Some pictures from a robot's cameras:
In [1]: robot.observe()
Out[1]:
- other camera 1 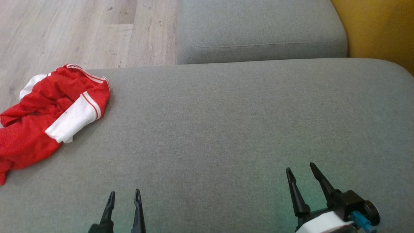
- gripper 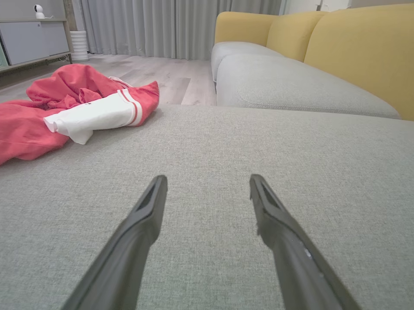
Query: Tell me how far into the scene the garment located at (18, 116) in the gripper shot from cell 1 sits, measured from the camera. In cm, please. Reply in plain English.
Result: Approximately 25.0 cm.
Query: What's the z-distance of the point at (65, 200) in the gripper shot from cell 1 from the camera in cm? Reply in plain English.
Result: I'd estimate 19.8 cm.
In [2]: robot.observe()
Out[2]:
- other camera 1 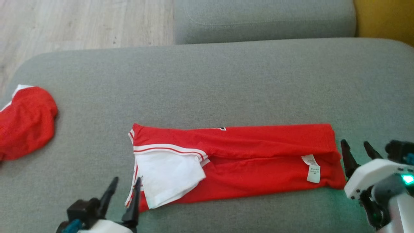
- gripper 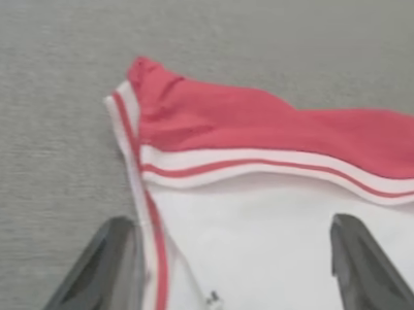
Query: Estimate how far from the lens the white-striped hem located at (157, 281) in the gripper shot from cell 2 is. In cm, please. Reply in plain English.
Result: The depth is 16.9 cm.
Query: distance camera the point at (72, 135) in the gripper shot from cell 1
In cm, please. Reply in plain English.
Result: Estimated at 26.1 cm.
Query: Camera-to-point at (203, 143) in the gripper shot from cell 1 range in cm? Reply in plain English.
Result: The camera is 29.4 cm from the point at (203, 143) in the gripper shot from cell 1.
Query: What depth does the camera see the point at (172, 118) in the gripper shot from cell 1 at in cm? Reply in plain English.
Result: Around 37.0 cm.
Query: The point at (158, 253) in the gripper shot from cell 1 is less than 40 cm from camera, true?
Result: yes
